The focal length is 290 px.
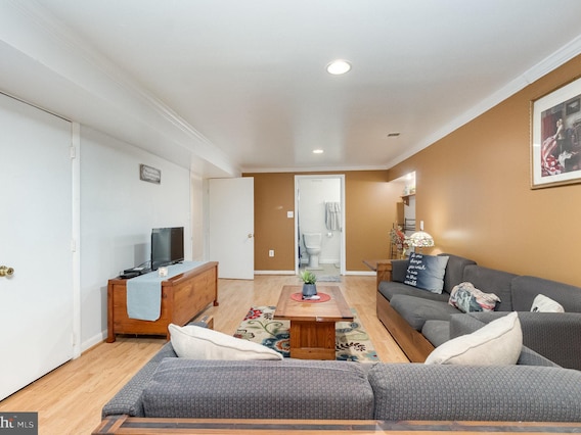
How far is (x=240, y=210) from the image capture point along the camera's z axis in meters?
5.60

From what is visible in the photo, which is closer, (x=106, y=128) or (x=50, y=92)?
(x=50, y=92)

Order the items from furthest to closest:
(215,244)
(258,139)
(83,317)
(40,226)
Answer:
(215,244)
(258,139)
(83,317)
(40,226)

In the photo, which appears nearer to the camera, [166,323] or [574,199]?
[574,199]

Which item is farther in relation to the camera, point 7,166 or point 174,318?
point 174,318

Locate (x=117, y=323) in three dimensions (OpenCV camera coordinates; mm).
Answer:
(-1693, 1035, 2831)

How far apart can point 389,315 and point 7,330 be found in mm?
3090

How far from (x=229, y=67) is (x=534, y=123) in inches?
90.5

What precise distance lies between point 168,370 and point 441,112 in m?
3.29

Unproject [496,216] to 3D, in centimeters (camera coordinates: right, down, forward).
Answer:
(188, 0, 258)

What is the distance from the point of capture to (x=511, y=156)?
2378mm

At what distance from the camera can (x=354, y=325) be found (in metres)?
3.21

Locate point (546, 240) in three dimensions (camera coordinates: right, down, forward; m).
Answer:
(1.87, 0.17, 2.06)

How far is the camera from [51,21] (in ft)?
5.26

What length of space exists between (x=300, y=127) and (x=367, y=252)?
11.5ft

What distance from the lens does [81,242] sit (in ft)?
8.47

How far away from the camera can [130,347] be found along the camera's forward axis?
2740mm

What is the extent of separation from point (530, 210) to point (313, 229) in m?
5.64

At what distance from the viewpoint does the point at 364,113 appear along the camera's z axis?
2.98m

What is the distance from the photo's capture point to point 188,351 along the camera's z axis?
1084mm

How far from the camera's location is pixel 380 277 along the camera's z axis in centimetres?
355

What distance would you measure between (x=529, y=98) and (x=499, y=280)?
143 centimetres

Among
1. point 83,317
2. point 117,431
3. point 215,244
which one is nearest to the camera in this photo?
point 117,431
